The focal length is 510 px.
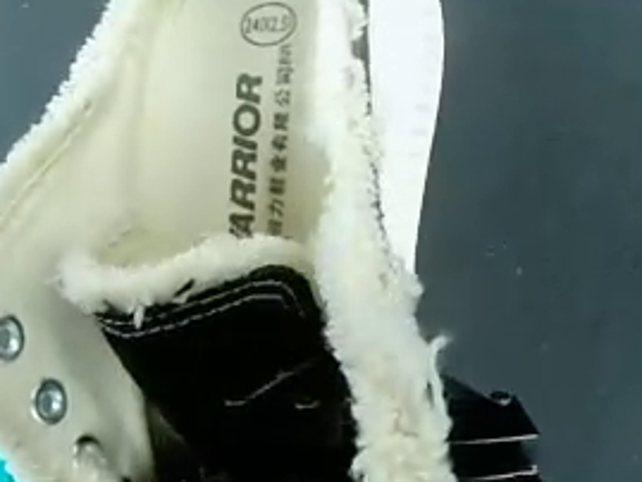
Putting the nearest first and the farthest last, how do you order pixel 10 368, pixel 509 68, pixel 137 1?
pixel 10 368
pixel 137 1
pixel 509 68

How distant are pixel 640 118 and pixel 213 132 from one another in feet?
0.383

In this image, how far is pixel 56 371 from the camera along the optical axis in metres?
0.088

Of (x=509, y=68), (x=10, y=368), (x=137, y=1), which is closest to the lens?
(x=10, y=368)

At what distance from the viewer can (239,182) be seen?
111 mm

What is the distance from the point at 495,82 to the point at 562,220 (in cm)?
4.4

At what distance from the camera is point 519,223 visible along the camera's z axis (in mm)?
136

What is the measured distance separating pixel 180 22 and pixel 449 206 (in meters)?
0.090

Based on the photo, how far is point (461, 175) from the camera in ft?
0.459

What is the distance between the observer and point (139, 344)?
86 millimetres

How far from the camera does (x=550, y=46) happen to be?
12.6 centimetres

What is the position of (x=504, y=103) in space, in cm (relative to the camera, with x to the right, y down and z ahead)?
(5.2, -3.8, 13.3)

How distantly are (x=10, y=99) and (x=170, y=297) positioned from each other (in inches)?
7.12

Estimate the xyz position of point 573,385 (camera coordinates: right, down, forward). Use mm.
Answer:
(76, 47, 137)

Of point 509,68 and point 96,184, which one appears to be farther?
point 509,68

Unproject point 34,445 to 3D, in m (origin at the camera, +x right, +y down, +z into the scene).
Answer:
(-0.056, 0.041, 0.081)

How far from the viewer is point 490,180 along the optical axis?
0.450 ft

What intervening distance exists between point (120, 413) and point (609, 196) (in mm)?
136

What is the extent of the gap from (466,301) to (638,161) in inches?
2.58

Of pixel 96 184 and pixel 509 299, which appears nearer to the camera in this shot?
pixel 96 184

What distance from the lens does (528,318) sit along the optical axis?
13.9cm

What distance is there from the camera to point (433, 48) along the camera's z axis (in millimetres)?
134

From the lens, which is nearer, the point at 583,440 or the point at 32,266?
the point at 32,266
